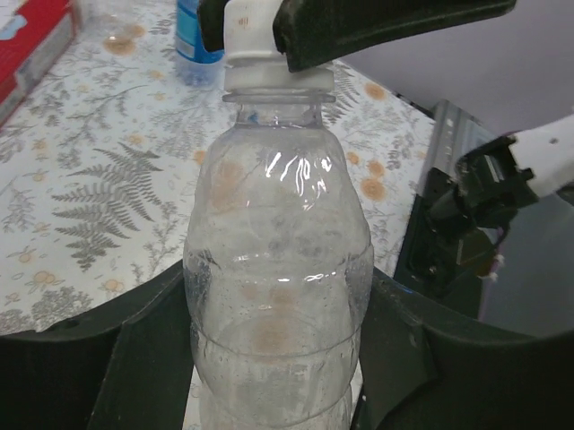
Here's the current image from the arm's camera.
the spot at (294, 98) depth value: 9cm
depth reading for the spot at (430, 337): 7cm
distance the spot at (430, 337) to the spot at (269, 203): 5cm
depth diff the spot at (513, 39) - the spot at (120, 65): 9cm
the spot at (294, 98) to the spot at (507, 303) dist: 52cm
